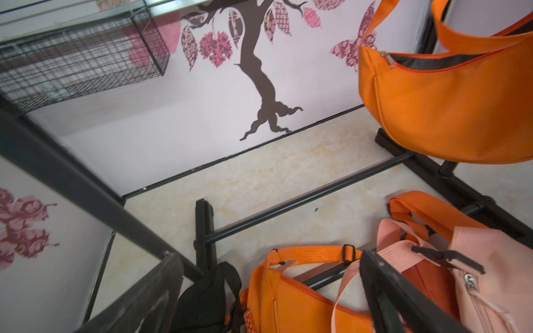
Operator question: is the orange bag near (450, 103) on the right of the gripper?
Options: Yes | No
Yes

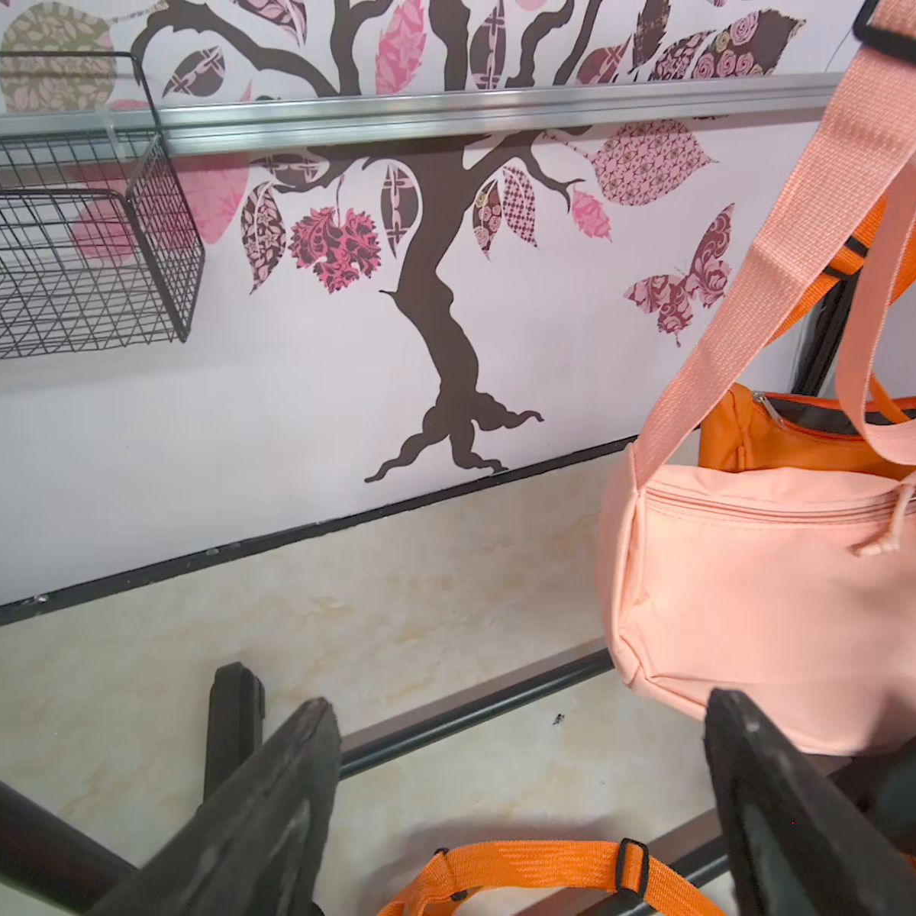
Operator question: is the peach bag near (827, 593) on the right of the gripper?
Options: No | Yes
Yes

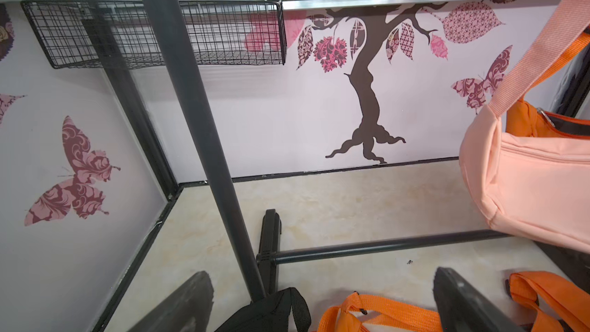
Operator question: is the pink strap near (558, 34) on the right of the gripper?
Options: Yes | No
Yes

